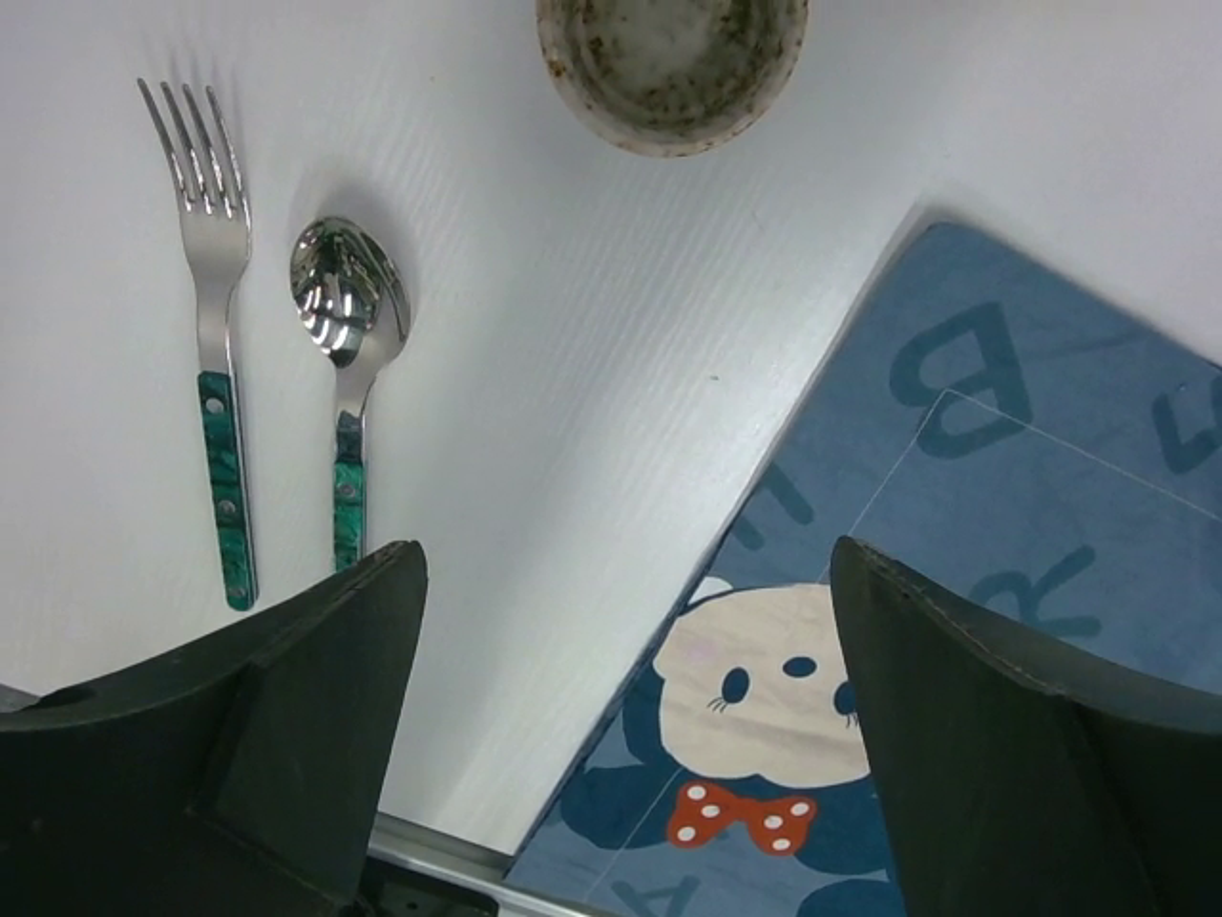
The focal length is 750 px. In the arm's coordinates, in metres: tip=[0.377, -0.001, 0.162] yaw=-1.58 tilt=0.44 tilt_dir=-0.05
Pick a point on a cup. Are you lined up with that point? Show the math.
Cup: at (669, 65)
Where the gripper would land: (621, 347)
Offset right in the image ≈ 0.016 m
Offset up in the image ≈ 0.094 m
Image right, in the arm's axes = (cos(yaw), sin(yaw)) = (cos(-1.58), sin(-1.58)) = (-0.009, -1.000)
Image up, in the arm's axes = (-sin(yaw), cos(yaw)) = (1.000, -0.009)
Move = offset right * image right + offset up * image up = 0.016 * (-0.009, -1.000) + 0.094 * (1.000, -0.009) = (0.094, -0.017) m
New position = tip + move = (0.377, -0.001) + (0.094, -0.017) = (0.471, -0.018) m
Distance to move = sqrt(0.094^2 + (-0.017)^2) = 0.096 m
Lined up (within 0.02 m)? 0.096 >= 0.02, so no
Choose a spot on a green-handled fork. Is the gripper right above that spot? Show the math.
Green-handled fork: at (212, 381)
Where the gripper would land: (621, 347)
Offset right in the image ≈ -0.155 m
Offset up in the image ≈ -0.009 m
Image right, in the arm's axes = (cos(yaw), sin(yaw)) = (cos(-1.58), sin(-1.58)) = (-0.009, -1.000)
Image up, in the arm's axes = (-sin(yaw), cos(yaw)) = (1.000, -0.009)
Move = offset right * image right + offset up * image up = -0.155 * (-0.009, -1.000) + (-0.009) * (1.000, -0.009) = (-0.008, 0.155) m
New position = tip + move = (0.377, -0.001) + (-0.008, 0.155) = (0.369, 0.154) m
Distance to move = sqrt((-0.008)^2 + 0.155^2) = 0.155 m
Lined up (within 0.02 m)? 0.155 >= 0.02, so no
